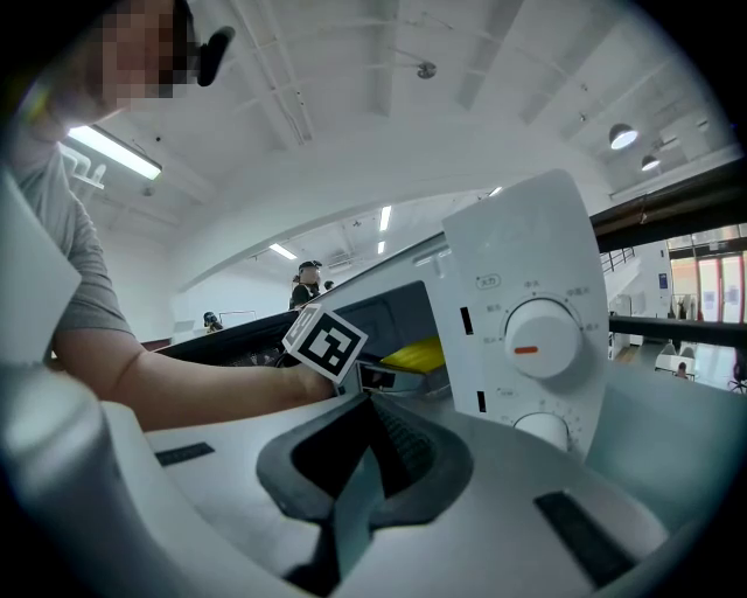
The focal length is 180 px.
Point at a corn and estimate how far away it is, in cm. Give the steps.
Location: (419, 355)
Opposite edges: (407, 346), (418, 373)
Apparent size = sqrt((418 - 407)^2 + (373 - 346)^2) = 29 px
True size: about 4.4 cm
Depth = focal length * true size / apparent size = 180 * 4.4 / 29 = 27.3 cm
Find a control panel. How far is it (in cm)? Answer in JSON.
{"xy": [526, 340], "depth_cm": 6.9}
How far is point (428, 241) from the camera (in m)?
0.14
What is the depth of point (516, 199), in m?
0.07
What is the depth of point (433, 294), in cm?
15.0
